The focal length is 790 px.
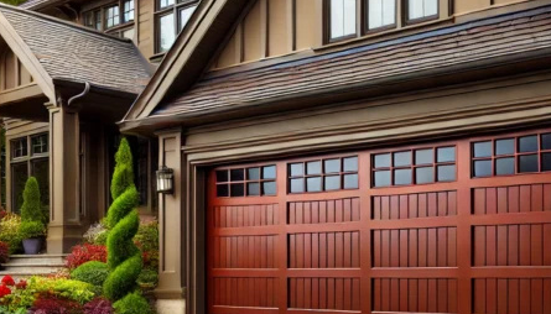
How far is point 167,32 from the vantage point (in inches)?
708

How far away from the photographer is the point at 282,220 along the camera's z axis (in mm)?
11688

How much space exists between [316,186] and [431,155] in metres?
1.91

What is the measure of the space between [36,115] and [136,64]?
2734 millimetres

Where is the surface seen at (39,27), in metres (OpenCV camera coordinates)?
(-5.07, -2.77, 16.83)

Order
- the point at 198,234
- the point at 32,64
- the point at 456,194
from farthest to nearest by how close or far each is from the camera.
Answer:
the point at 32,64, the point at 198,234, the point at 456,194

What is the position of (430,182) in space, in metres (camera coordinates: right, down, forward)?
(1.99, 0.33, 10.18)

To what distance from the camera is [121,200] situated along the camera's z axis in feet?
41.1

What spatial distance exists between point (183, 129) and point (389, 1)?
3870 millimetres

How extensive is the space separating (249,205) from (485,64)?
4.52 meters

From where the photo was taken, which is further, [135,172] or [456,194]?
[135,172]

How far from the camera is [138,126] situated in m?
13.0

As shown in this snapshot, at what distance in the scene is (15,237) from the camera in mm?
17124

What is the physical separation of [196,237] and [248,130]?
1.96 metres

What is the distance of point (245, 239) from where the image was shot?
479 inches

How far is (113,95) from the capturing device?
1597 centimetres

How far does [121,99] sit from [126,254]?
4.85 metres

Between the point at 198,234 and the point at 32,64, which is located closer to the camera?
the point at 198,234

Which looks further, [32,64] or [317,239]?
[32,64]

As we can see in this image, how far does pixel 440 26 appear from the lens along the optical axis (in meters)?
10.5

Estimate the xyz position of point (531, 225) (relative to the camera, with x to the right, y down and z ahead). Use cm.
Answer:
(300, 81, 925)

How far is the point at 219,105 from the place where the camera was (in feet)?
39.2

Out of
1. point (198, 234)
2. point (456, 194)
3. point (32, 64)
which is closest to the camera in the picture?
point (456, 194)
